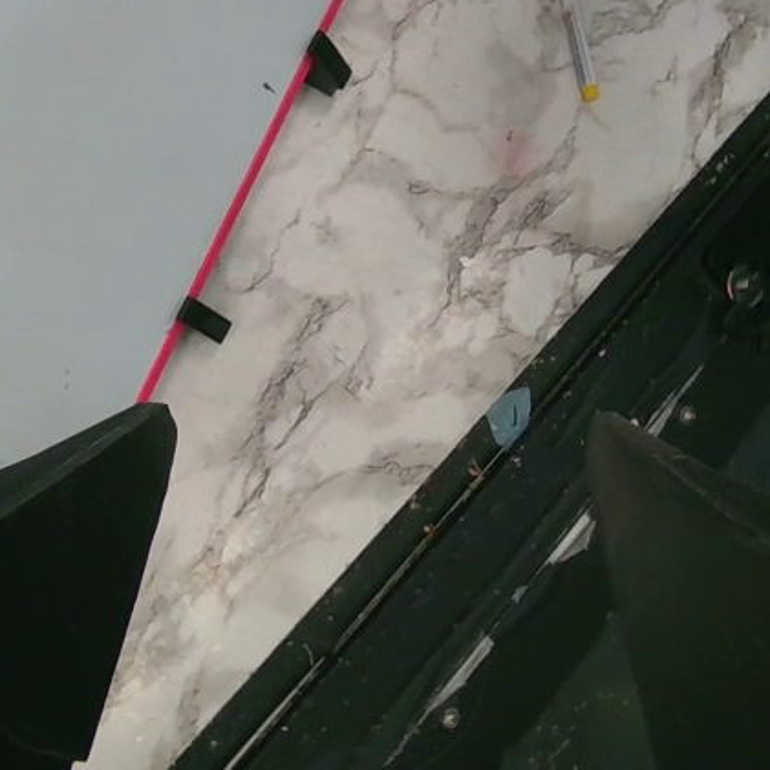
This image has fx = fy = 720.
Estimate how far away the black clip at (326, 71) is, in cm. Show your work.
Real size ~ 2.7 cm
Edges: (307, 45), (338, 88)
Apparent size = sqrt((338 - 307)**2 + (88 - 45)**2) = 53 px
Depth = focal length * real size / apparent size = 720 * 2.7 / 53 = 36.7 cm
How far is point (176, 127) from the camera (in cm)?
32.6
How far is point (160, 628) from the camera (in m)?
0.37
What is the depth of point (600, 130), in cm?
45.8
